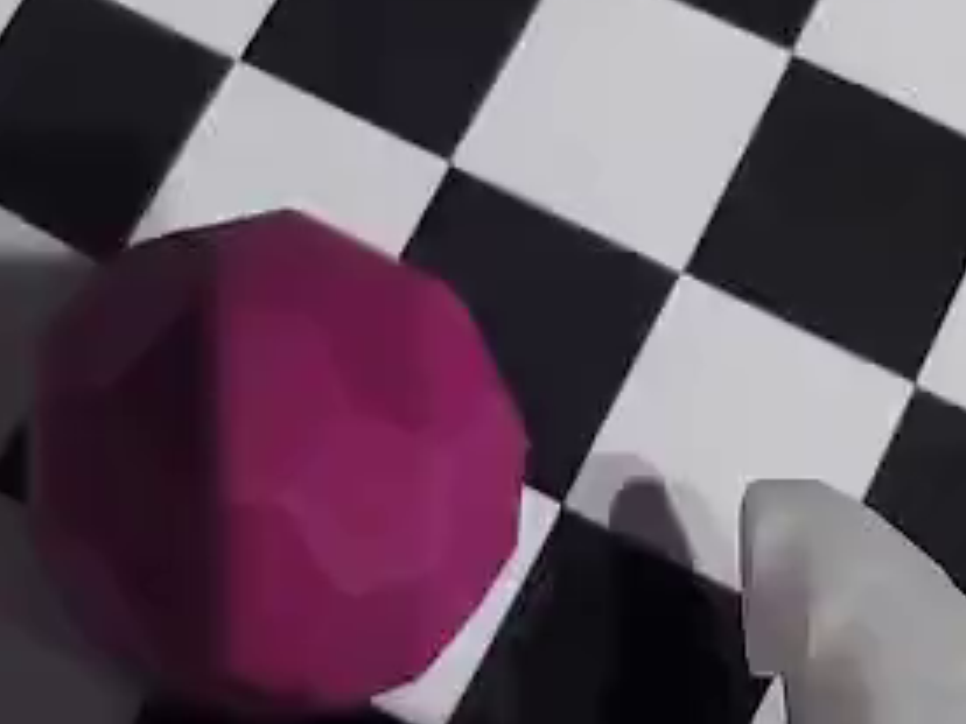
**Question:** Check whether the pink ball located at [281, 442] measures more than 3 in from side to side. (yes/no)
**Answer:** no

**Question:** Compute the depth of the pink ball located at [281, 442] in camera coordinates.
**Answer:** Roughly 0.113 m from the viewpoint.

